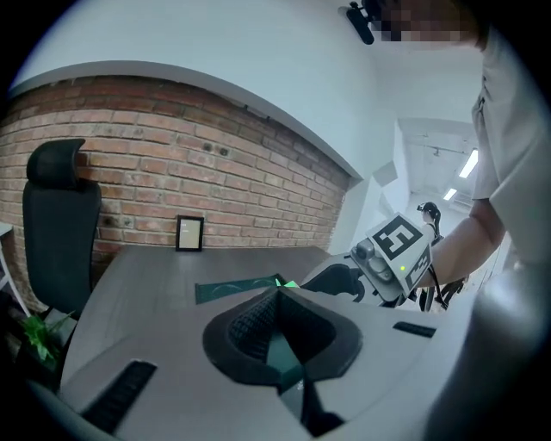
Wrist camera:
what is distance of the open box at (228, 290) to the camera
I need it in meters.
0.283 m.

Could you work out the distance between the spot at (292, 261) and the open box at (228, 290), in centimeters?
47.0 cm.

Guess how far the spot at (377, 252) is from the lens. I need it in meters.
0.149 m.

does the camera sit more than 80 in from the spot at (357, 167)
Nope.

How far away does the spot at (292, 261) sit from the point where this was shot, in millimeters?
701 mm.

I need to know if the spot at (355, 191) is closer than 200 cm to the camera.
Yep.

